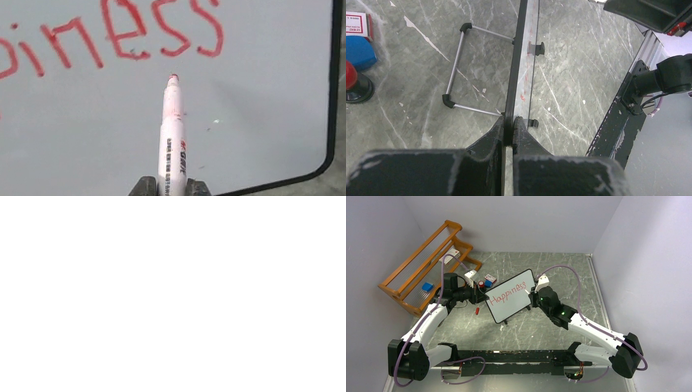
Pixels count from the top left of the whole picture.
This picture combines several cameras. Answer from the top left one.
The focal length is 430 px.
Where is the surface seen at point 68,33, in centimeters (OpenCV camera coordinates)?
(-5.1, -3.1, 21.6)

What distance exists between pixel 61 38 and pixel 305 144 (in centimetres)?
16.3

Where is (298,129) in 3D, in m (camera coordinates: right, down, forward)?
(0.079, 0.020, 0.266)

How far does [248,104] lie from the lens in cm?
25.1

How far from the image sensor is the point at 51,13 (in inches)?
8.25

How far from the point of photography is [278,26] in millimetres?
221

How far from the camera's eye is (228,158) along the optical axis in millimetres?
275

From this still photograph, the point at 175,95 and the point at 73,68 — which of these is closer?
the point at 175,95

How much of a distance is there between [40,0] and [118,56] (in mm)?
46

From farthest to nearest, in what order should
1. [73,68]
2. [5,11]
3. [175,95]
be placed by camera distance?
1. [73,68]
2. [5,11]
3. [175,95]

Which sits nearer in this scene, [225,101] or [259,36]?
[259,36]

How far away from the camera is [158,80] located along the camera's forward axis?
9.31 inches

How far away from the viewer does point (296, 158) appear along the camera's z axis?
281mm

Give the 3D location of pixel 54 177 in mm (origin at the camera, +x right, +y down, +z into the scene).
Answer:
(-75, 51, 272)

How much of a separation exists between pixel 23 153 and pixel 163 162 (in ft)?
0.47

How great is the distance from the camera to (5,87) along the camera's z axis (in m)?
0.23

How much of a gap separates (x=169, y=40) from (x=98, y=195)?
123 mm

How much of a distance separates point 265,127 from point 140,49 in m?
0.09

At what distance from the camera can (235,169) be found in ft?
0.92

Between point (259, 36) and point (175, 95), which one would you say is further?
point (259, 36)

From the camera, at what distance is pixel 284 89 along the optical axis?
24.6 cm

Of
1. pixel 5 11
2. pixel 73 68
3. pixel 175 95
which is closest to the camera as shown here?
pixel 175 95

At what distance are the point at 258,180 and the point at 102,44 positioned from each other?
144 mm
